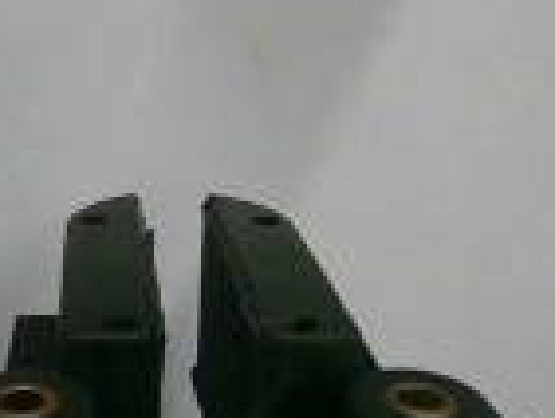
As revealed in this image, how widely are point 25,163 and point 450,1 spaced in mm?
93

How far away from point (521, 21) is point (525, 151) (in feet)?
0.103

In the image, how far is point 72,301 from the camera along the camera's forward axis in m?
0.083

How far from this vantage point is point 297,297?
0.286 feet

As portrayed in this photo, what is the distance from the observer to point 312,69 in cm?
16.0

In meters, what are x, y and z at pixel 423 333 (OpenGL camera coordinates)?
(0.022, -0.020, -0.140)

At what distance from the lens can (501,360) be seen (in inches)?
5.62

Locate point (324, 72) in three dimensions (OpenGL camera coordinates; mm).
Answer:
(8, 24, -160)

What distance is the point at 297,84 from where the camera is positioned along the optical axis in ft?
0.514

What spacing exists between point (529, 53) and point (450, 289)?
59 millimetres

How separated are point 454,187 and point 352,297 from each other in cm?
3.2

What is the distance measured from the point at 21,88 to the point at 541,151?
95mm

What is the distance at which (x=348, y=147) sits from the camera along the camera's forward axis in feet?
0.503

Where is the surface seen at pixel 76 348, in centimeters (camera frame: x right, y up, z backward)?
(-1.9, -1.3, -7.7)

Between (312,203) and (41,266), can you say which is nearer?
(41,266)

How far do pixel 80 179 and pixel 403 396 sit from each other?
0.071 meters

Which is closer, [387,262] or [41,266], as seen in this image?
[41,266]

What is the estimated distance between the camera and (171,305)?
4.62 inches

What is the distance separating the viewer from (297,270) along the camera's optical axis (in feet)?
0.303

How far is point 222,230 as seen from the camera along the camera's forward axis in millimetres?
99
